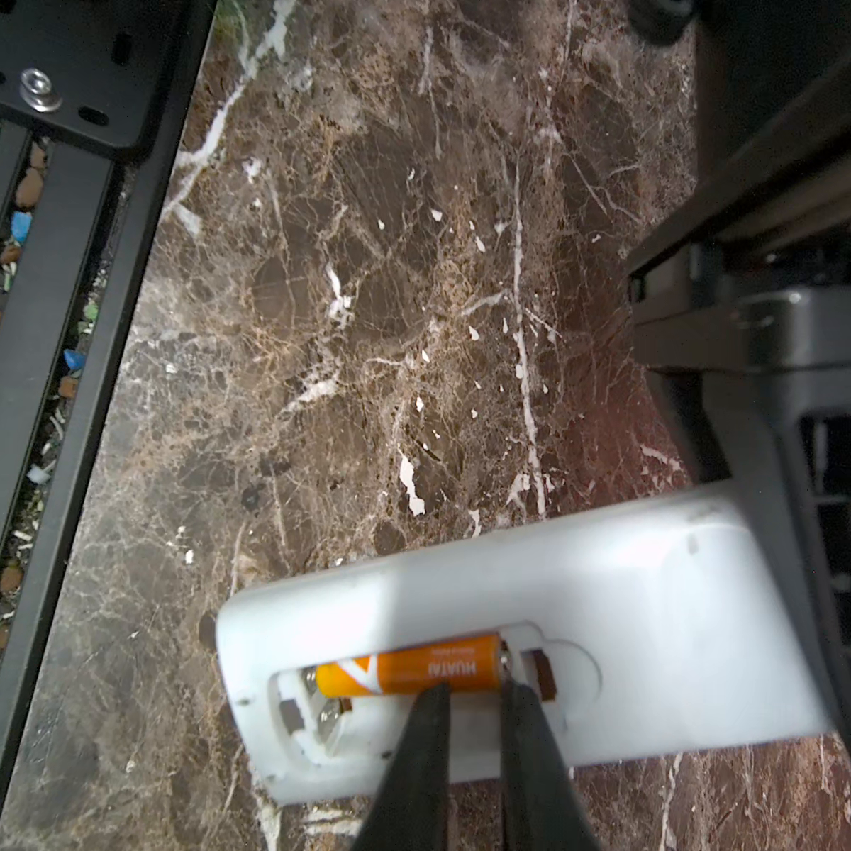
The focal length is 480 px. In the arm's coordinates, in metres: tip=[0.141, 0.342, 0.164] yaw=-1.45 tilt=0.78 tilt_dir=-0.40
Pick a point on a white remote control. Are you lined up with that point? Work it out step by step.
White remote control: at (644, 589)
Where the gripper would land if lowered straight down: (460, 710)
Gap right in the picture ≈ 0.026 m
Gap up in the picture ≈ 0.023 m
Picture right, in the arm's axes = (cos(yaw), sin(yaw)) = (cos(-1.45), sin(-1.45)) = (0.121, -0.993)
Picture up, in the arm's axes = (-sin(yaw), cos(yaw)) = (0.993, 0.121)
Move = gap right * picture right + gap up * picture up = 0.026 * (0.121, -0.993) + 0.023 * (0.993, 0.121) = (0.026, -0.023) m
Goal = tip + move = (0.141, 0.342) + (0.026, -0.023) = (0.167, 0.319) m
Length of the move = sqrt(0.026^2 + (-0.023)^2) = 0.035 m
Lined up (within 0.02 m)? 0.035 >= 0.02, so no
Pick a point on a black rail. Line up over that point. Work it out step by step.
Black rail: at (1, 437)
Where the gripper would land if lowered straight down: (460, 710)
Gap right in the picture ≈ -0.127 m
Gap up in the picture ≈ 0.069 m
Picture right, in the arm's axes = (cos(yaw), sin(yaw)) = (cos(-1.45), sin(-1.45)) = (0.121, -0.993)
Picture up, in the arm's axes = (-sin(yaw), cos(yaw)) = (0.993, 0.121)
Move = gap right * picture right + gap up * picture up = -0.127 * (0.121, -0.993) + 0.069 * (0.993, 0.121) = (0.053, 0.134) m
Goal = tip + move = (0.141, 0.342) + (0.053, 0.134) = (0.194, 0.476) m
Length of the move = sqrt(0.053^2 + 0.134^2) = 0.144 m
Lined up to begin with (within 0.02 m)? 0.144 >= 0.02, so no
